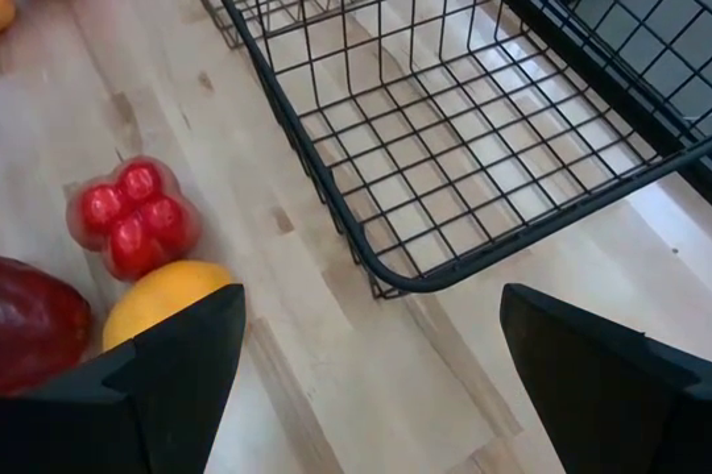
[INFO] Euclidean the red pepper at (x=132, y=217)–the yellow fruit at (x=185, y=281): 42mm
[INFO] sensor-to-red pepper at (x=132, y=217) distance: 220mm
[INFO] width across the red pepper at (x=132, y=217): 58mm
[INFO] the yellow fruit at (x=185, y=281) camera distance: 226mm
